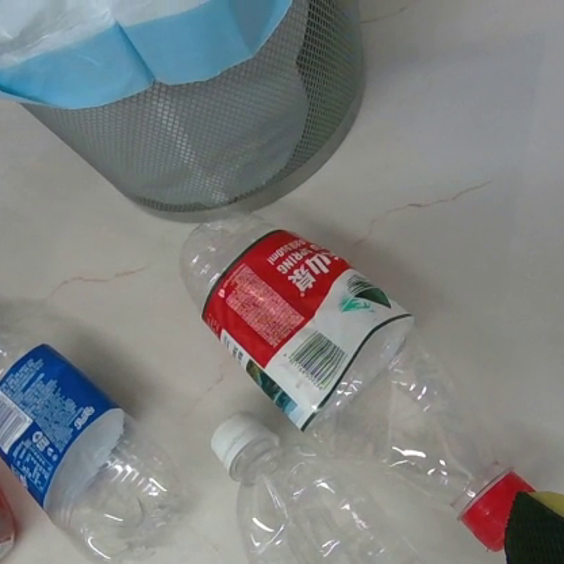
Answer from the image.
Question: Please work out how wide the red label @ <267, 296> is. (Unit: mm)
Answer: 52 mm.

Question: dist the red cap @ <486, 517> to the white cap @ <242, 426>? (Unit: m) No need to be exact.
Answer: 0.12 m.

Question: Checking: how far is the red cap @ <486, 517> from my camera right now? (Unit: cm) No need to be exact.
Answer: 22 cm.

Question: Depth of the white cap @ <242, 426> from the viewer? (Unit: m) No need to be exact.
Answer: 0.28 m.

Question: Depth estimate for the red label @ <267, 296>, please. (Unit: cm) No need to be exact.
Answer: 29 cm.

